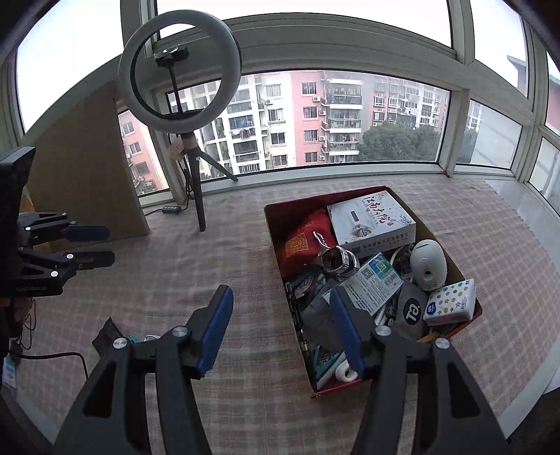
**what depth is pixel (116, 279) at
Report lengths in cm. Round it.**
38 centimetres

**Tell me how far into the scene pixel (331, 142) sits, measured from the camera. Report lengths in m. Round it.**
0.56 metres

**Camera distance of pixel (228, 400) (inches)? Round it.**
9 inches

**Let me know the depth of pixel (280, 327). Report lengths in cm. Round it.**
30 centimetres

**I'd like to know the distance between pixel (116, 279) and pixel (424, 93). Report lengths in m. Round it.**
0.97 metres

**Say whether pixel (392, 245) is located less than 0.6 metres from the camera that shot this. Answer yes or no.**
Yes

